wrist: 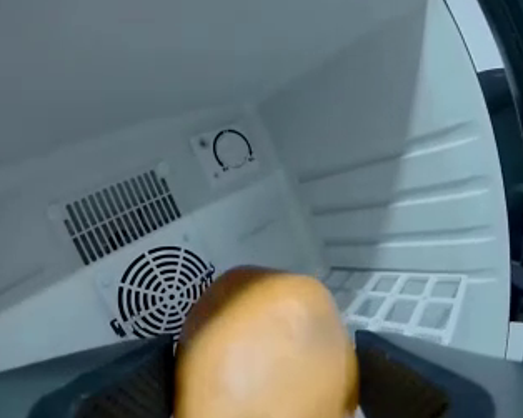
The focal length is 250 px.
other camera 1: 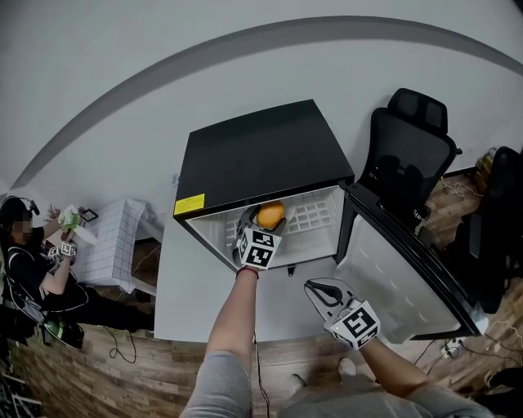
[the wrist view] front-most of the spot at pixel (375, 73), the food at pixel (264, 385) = the food at pixel (264, 385)
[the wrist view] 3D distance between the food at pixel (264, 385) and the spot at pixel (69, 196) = 201 mm
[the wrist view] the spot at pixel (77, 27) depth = 71 mm
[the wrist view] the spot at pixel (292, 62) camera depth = 196 mm
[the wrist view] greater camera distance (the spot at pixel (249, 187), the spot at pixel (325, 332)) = the spot at pixel (249, 187)
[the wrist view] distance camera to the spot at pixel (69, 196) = 175 mm
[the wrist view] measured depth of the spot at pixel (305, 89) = 234 mm
